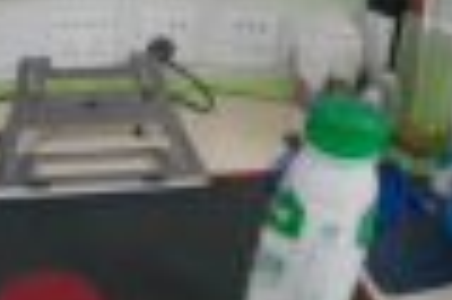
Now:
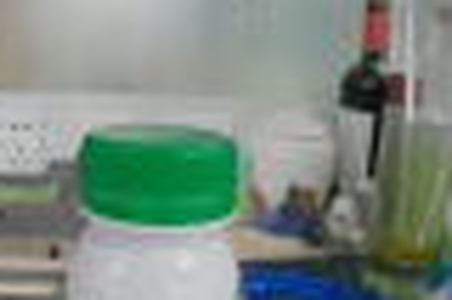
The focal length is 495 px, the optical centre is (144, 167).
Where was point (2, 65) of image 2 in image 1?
out of view
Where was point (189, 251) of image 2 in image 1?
[362, 165]
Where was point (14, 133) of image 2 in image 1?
[91, 29]
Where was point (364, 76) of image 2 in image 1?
out of view
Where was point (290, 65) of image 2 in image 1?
out of view
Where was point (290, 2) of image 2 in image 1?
out of view
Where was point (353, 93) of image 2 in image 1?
out of view
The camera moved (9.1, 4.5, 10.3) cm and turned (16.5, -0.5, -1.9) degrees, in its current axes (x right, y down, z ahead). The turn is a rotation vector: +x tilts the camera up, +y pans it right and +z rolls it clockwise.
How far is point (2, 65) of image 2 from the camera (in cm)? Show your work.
Same point in image 1: out of view, so can't triangulate
Depth by eye ≈ 58.1 cm
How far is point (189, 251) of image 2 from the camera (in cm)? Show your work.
Same point in image 1: (362, 165)
Lens distortion: too large to triangulate
Depth by eye ≈ 9.8 cm
